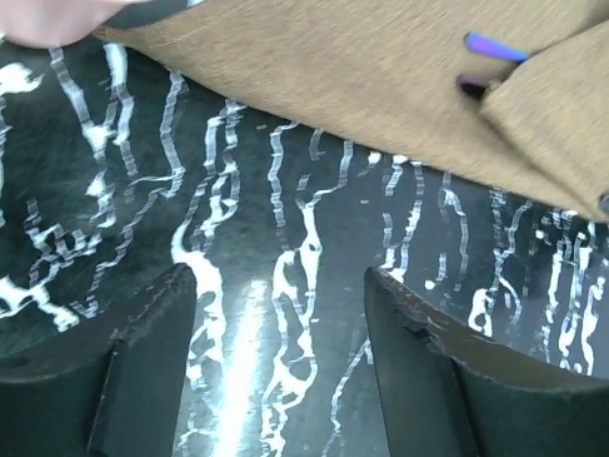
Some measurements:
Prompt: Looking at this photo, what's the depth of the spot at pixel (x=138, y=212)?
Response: 19.7 centimetres

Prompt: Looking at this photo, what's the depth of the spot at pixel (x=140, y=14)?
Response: 19.3 centimetres

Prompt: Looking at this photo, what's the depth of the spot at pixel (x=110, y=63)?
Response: 18.8 centimetres

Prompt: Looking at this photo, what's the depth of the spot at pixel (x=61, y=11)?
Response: 13.5 centimetres

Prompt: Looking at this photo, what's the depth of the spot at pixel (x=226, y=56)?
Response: 21.3 centimetres

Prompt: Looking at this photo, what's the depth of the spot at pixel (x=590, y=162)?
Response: 42.1 centimetres

